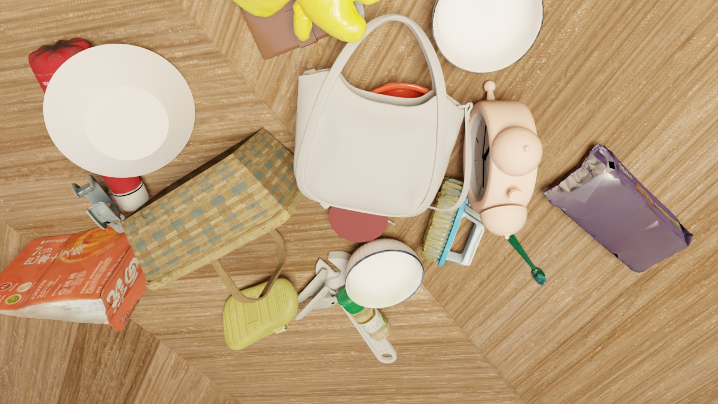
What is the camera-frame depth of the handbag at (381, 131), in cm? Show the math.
Opposite edges: (389, 14), (389, 217)
True size across the view ≈ 23.4 cm
Size in pixels = 217 - 14 = 203 px
Focal length ≈ 510 px
Depth = focal length × true size / size in pixels = 510 × 23.4 / 203 = 58.8 cm
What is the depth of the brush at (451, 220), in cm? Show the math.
Opposite edges: (463, 181), (435, 262)
True size across the view ≈ 11.9 cm
Size in pixels = √((463 - 435)² + (262 - 181)²) = 86 px
Depth = focal length × true size / size in pixels = 510 × 11.9 / 86 = 70.6 cm
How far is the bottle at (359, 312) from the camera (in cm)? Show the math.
Opposite edges: (339, 289), (387, 335)
True size across the view ≈ 10.8 cm
Size in pixels = √((387 - 339)² + (335 - 289)²) = 66 px
Depth = focal length × true size / size in pixels = 510 × 10.8 / 66 = 83.5 cm
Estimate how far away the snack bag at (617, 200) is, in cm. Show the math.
Opposite edges: (574, 169), (663, 259)
True size across the view ≈ 16.9 cm
Size in pixels = √((663 - 574)² + (259 - 169)²) = 127 px
Depth = focal length × true size / size in pixels = 510 × 16.9 / 127 = 67.9 cm
